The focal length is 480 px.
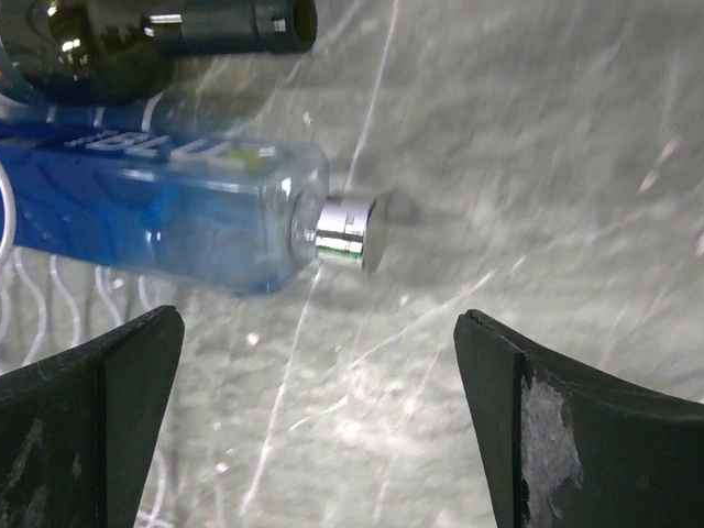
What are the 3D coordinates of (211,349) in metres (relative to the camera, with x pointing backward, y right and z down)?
(-0.298, -0.089, 0.054)

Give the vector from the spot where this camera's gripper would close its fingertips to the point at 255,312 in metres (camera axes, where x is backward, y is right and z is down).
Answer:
(-0.133, -0.047, 0.011)

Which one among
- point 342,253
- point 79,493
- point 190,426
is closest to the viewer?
point 79,493

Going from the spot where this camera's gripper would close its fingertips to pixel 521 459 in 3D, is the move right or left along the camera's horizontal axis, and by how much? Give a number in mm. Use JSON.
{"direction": "right", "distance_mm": 46}

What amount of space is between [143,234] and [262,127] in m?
0.091

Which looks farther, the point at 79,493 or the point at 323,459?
the point at 323,459

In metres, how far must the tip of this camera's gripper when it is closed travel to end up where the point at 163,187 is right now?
0.101

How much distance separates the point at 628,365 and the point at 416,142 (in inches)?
5.44

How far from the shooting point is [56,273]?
0.344 metres

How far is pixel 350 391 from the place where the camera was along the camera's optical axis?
10.40 inches

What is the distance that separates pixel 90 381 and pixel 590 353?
0.659ft

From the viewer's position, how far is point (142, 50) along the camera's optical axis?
0.221 meters

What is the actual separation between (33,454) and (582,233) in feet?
0.683

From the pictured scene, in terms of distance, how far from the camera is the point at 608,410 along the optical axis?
0.228 ft

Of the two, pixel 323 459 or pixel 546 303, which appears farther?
pixel 323 459

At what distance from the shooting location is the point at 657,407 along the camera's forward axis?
0.073 m

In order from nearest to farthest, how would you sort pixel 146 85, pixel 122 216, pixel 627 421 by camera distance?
pixel 627 421
pixel 122 216
pixel 146 85

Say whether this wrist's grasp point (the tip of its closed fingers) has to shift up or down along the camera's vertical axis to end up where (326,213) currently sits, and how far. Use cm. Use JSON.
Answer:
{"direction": "up", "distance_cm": 3.8}

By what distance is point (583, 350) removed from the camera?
217mm

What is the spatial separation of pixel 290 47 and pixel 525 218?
0.128 metres

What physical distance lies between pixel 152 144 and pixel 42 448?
0.178 meters

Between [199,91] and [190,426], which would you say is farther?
[190,426]

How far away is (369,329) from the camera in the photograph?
25.5 cm

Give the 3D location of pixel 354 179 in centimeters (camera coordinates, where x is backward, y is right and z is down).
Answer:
(-24.7, 0.1, -4.3)

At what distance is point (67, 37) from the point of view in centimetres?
21.8

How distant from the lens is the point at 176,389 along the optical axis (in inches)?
12.38

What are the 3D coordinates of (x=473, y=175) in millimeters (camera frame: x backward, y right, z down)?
(-224, 56, -41)
